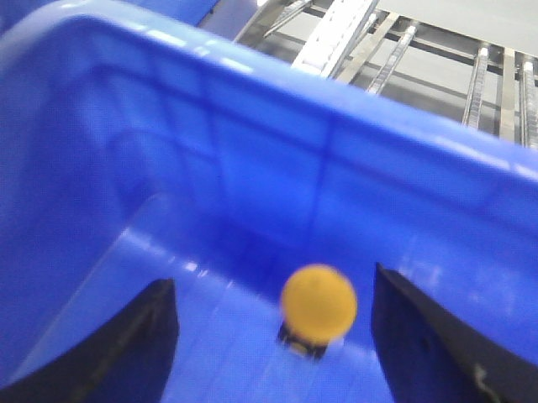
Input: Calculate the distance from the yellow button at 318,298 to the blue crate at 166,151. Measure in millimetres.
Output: approximately 133 millimetres
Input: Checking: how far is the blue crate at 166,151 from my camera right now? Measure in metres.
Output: approximately 0.266 metres
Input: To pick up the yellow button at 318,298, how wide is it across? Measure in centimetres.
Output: approximately 3.9 centimetres
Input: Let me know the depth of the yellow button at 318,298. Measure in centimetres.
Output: approximately 21.1 centimetres
